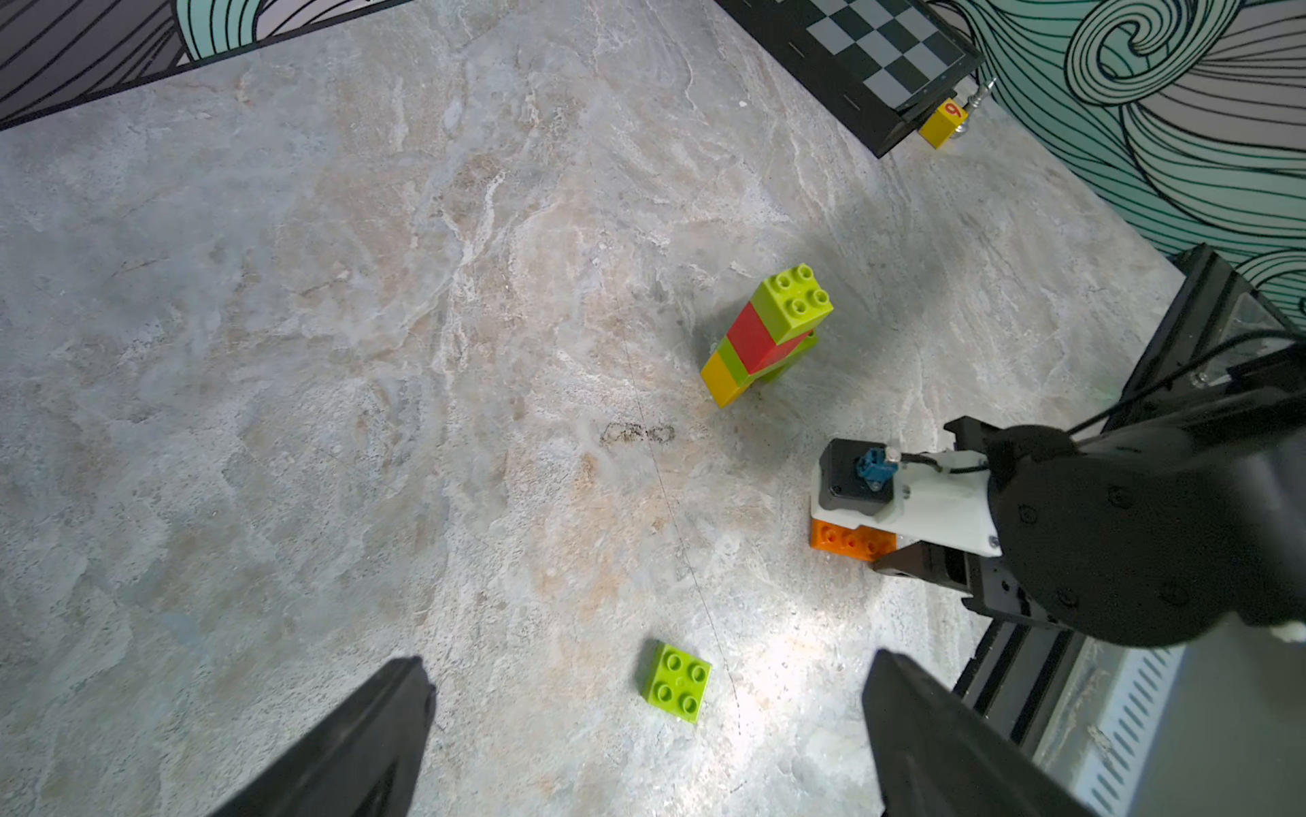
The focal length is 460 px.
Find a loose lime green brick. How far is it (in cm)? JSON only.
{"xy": [678, 681], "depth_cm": 28.0}
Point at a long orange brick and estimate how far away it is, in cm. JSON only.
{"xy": [847, 542], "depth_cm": 33.0}
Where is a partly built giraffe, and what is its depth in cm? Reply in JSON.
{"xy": [766, 340], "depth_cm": 27.9}
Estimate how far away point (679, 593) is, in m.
0.31
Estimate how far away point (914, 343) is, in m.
0.42
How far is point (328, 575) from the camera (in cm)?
27.0
